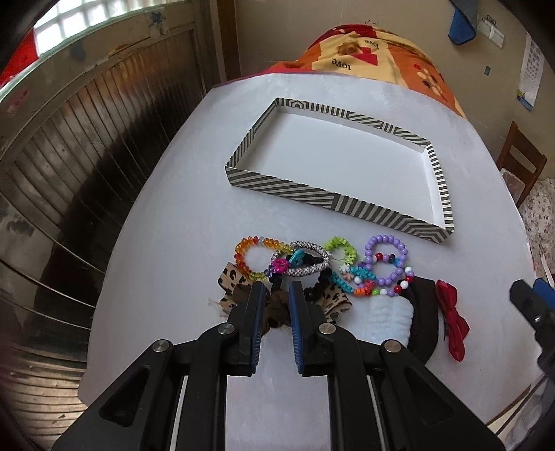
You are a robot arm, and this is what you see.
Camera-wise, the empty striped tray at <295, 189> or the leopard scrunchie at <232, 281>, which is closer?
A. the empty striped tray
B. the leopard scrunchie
B. the leopard scrunchie
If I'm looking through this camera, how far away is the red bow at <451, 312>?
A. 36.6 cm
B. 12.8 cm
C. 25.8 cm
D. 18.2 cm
D. 18.2 cm
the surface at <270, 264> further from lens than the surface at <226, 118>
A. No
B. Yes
A. No
